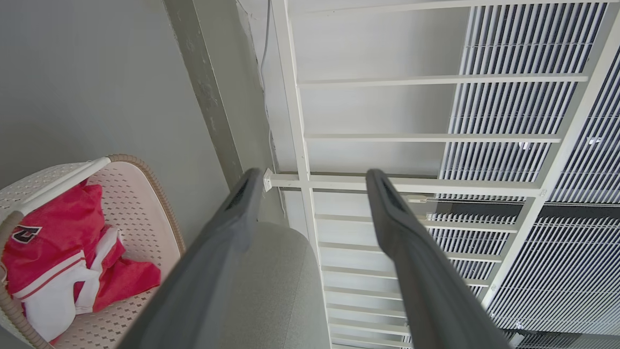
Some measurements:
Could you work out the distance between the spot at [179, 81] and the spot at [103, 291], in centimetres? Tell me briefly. Just about 48.1 cm.
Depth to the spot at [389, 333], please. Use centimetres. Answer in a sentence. I'd say 159.9 cm.
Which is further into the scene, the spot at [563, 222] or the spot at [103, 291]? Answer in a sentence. The spot at [563, 222] is further away.
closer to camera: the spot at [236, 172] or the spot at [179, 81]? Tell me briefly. The spot at [179, 81], I think.
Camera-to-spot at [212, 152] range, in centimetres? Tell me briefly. Close to 79.1 cm.
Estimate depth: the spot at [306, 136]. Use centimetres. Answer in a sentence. I'd estimate 90.6 cm.
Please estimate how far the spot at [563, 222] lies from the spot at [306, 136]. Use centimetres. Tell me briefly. About 104.9 cm, straight-line.
